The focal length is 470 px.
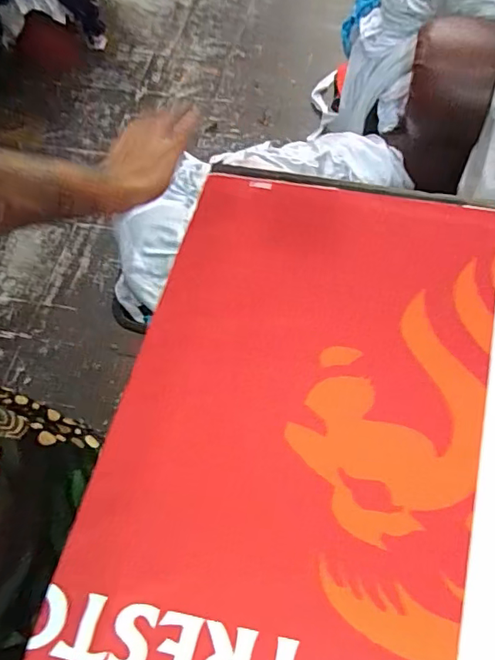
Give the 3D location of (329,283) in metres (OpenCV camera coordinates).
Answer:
(0.097, -0.051, 0.532)

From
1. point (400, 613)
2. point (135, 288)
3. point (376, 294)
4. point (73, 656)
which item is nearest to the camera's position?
point (400, 613)

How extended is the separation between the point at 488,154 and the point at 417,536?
0.54 meters

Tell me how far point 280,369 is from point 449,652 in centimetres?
31.0

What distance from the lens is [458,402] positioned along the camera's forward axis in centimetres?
44.6

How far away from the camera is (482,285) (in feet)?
1.63

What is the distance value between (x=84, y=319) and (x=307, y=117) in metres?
1.03

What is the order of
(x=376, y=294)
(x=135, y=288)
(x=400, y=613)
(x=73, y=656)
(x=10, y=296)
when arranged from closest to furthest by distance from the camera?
(x=400, y=613)
(x=73, y=656)
(x=376, y=294)
(x=135, y=288)
(x=10, y=296)

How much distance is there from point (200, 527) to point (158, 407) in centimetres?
12.6

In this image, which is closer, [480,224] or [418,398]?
[418,398]

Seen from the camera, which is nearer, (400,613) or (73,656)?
(400,613)

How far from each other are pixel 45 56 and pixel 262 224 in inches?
66.33

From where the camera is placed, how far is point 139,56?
76.79 inches

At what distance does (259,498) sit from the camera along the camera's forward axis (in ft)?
1.48

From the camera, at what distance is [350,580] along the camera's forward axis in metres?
0.40

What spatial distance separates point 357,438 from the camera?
45.4 centimetres

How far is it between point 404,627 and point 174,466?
26.3 centimetres

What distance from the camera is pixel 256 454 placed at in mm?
471

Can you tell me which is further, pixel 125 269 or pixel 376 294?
pixel 125 269

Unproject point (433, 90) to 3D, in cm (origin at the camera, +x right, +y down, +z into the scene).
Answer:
(30.6, -38.3, 75.7)

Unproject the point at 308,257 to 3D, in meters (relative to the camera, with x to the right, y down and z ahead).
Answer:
(0.077, -0.081, 0.553)

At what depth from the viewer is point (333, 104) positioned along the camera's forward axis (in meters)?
1.74

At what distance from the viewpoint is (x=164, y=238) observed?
965mm
